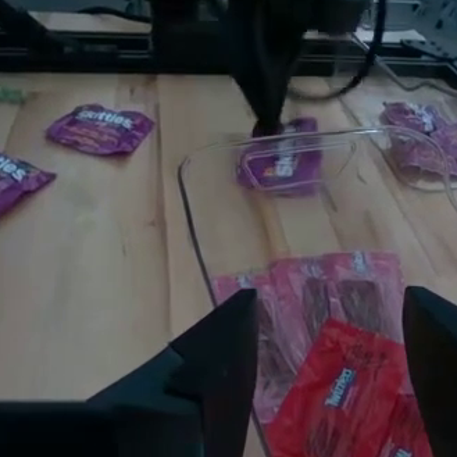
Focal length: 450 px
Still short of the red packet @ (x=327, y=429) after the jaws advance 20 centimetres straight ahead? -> No
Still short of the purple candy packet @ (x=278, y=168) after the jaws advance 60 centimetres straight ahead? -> No
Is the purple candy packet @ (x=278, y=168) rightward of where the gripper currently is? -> No
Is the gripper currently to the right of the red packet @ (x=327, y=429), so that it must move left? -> No
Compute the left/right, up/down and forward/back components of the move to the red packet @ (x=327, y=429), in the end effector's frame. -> 1.5 centimetres to the right, then 12.5 centimetres down, then 8.9 centimetres forward
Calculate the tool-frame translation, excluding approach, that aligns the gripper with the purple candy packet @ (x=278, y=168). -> 1.0 centimetres to the left, then 4.0 centimetres down
